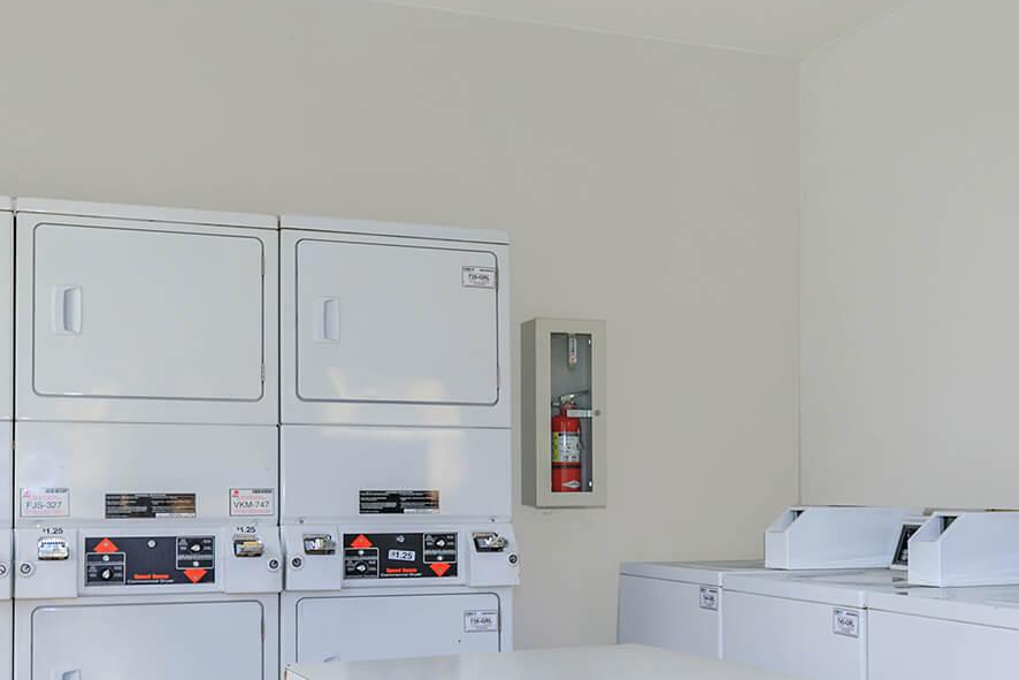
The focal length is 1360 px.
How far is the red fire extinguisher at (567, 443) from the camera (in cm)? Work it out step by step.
Edge pixels: (570, 395), (570, 492)
Real span ≈ 35.2 cm
Span in pixels = 492 - 395 = 97 px
Distance from the camera = focal length × real span / span in pixels = 1360 × 35.2 / 97 = 493.5 cm
